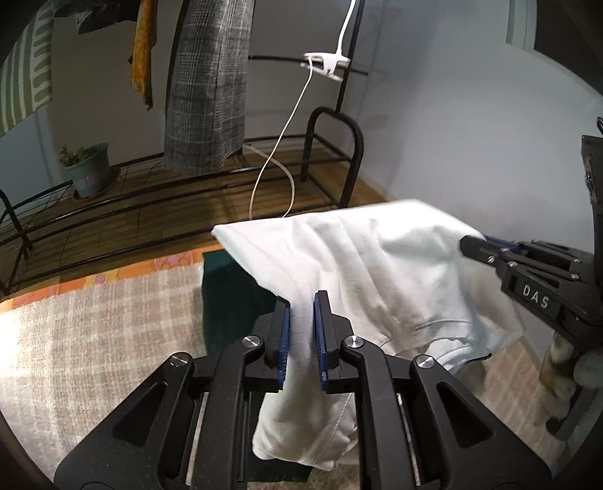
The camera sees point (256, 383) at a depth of 6.5cm.
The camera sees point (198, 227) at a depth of 74.2cm.
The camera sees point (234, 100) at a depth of 41.2cm.
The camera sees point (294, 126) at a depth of 121.8cm.
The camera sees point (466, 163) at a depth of 65.4cm.
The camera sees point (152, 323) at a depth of 18.9cm.
